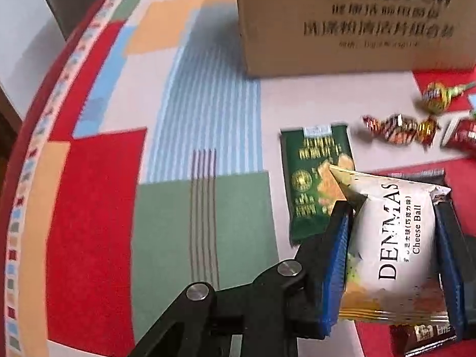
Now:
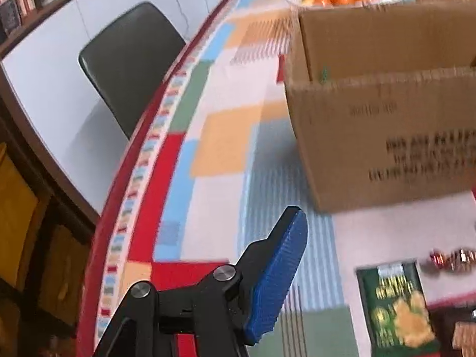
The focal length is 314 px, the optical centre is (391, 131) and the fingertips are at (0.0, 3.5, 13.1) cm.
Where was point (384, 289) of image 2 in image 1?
[309, 150]
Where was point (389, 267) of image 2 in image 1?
[316, 128]
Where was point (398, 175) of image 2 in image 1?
[335, 32]
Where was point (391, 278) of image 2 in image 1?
[317, 138]
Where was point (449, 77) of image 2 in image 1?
out of view
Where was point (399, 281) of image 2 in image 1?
[326, 142]
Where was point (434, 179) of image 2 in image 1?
[372, 44]
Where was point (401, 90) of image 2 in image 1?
out of view
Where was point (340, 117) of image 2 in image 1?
out of view
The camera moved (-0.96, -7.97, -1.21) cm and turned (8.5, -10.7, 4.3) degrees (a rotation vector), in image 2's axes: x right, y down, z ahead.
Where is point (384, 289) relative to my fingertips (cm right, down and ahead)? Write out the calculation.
Same point in image 1: (309, 150)
Lens distortion: too large to triangulate
Depth by eye ~ 23.3 cm
Right of the camera ~ -0.6 cm
Down from the camera ~ 12.9 cm
From the fingertips = (right, down, depth) - fingertips = (-0.6, 12.9, 23.3) - (0.0, 3.5, 13.1) = (-0.6, 9.4, 10.2) cm
Between the fingers? no
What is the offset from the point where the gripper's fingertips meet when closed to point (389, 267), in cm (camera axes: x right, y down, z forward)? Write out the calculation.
Same point in image 1: (316, 128)
Lens distortion: too large to triangulate
Depth by eye ~ 25.0 cm
Right of the camera ~ -0.2 cm
Down from the camera ~ 11.6 cm
From the fingertips = (right, down, depth) - fingertips = (-0.2, 11.6, 25.0) - (0.0, 3.5, 13.1) = (-0.2, 8.1, 11.9) cm
Between the fingers? no
